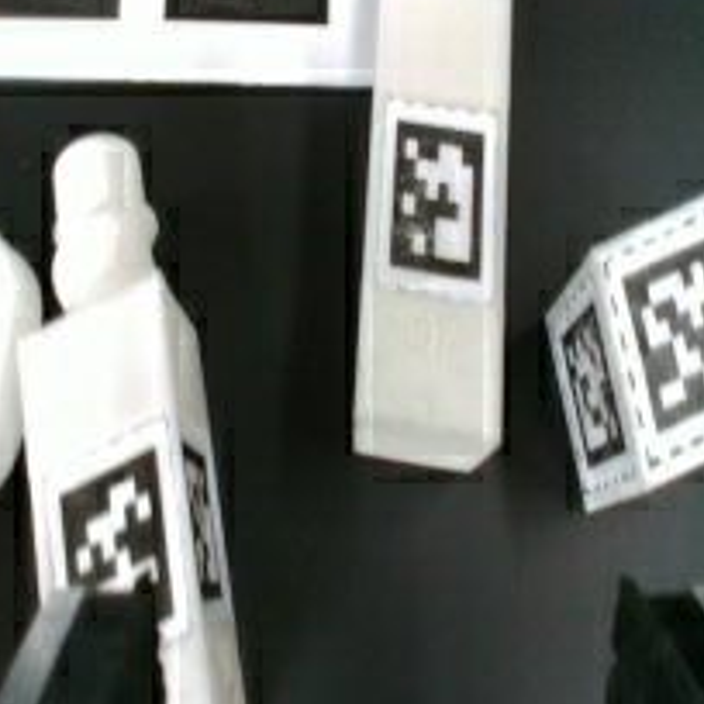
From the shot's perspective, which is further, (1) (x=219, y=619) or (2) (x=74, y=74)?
(2) (x=74, y=74)

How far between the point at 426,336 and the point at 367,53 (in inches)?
2.53

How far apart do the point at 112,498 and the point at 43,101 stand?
83mm

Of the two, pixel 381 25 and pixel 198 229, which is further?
pixel 198 229

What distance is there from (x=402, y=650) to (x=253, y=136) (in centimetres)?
8.8

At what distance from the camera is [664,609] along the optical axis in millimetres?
74

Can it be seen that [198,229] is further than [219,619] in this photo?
Yes

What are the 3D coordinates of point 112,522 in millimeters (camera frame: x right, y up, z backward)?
(-48, -19, -109)

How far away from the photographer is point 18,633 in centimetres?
13.6

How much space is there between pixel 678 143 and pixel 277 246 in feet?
0.372

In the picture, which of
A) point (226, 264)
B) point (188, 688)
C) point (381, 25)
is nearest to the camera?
point (188, 688)

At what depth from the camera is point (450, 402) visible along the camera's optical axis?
0.112 metres

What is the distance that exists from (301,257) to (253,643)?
2.28 inches

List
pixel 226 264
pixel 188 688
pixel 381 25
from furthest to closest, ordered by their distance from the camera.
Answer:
pixel 226 264, pixel 381 25, pixel 188 688

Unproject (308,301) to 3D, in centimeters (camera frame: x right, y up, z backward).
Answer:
(-1.2, 0.8, -14.7)

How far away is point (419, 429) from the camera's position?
112 mm

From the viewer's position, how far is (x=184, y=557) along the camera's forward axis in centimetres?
10.9

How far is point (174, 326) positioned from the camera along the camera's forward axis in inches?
4.82

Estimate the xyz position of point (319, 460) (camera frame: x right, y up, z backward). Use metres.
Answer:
(-0.009, -0.016, -0.141)

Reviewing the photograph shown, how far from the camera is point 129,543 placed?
0.356 feet

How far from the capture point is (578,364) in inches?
5.22

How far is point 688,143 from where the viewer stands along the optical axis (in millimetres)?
154

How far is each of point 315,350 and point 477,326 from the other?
0.156 feet
